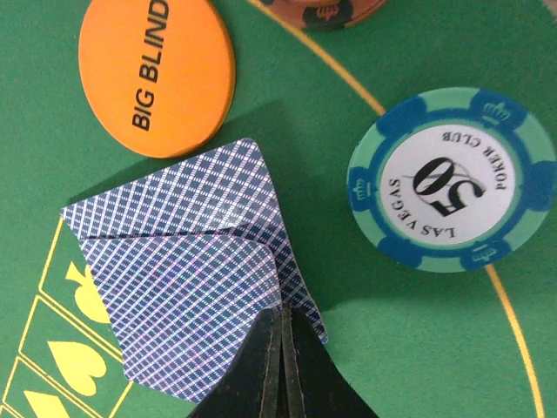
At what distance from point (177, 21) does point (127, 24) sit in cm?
1.6

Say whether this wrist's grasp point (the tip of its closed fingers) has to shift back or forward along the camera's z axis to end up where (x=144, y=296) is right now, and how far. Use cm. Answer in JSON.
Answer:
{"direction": "forward", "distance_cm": 2.2}

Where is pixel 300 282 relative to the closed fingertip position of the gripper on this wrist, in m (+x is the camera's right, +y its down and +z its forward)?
(0.006, -0.012, 0.004)

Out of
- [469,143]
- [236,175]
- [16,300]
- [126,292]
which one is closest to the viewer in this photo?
[469,143]

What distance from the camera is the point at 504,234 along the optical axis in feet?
0.229

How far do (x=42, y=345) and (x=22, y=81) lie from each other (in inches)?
4.52

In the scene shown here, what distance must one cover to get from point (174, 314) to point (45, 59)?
0.091 meters

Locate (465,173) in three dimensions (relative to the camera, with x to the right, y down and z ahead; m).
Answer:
(0.038, -0.007, 0.069)

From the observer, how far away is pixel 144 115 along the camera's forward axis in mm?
97

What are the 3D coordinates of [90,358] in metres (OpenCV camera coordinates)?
(-0.082, 0.064, 0.146)

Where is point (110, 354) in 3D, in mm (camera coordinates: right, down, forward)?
(-71, 60, 141)

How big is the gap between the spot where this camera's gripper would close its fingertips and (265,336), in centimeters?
2.2

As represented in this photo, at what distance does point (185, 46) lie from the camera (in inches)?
3.44

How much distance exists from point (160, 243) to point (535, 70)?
0.106 meters

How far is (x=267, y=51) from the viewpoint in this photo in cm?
8.5

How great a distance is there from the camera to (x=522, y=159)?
6.5 centimetres

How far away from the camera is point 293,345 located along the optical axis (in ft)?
0.236

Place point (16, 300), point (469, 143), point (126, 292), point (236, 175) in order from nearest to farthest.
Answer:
1. point (469, 143)
2. point (236, 175)
3. point (126, 292)
4. point (16, 300)

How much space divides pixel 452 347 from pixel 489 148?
5.9cm

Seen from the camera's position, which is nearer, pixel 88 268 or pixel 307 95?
pixel 307 95

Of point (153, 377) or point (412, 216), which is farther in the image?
point (153, 377)

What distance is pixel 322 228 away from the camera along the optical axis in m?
0.095

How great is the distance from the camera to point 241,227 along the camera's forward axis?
9.8cm

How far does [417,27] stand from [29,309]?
0.589 ft

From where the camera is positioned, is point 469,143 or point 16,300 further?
point 16,300

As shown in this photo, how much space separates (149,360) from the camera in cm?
12.7

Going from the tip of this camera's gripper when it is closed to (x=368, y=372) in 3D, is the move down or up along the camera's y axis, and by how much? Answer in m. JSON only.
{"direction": "down", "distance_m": 0.018}
